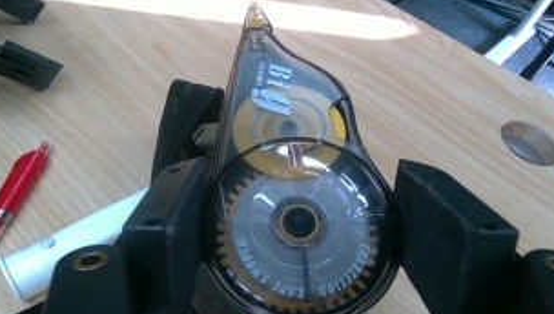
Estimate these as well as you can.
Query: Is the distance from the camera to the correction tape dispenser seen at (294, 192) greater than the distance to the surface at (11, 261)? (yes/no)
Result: no
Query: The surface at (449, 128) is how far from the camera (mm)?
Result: 333
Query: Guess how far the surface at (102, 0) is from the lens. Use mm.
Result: 369
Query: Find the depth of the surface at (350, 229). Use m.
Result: 0.090
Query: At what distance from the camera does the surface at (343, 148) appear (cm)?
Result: 9.6
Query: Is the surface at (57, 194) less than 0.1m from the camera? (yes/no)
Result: no
